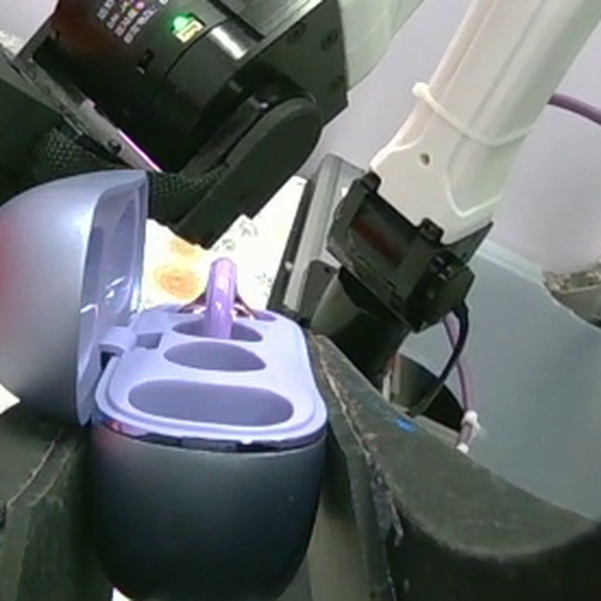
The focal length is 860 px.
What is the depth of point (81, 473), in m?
0.097
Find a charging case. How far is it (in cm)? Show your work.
Location: (205, 425)
Opposite edges: (48, 183), (283, 588)
Size in pixels = √((283 − 48)² + (588 − 183)²) = 468 px
Real size ≈ 5.3 cm
Distance from the camera = focal length × real size / size in pixels = 860 × 5.3 / 468 = 9.7 cm
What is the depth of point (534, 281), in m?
0.811
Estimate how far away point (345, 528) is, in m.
0.092
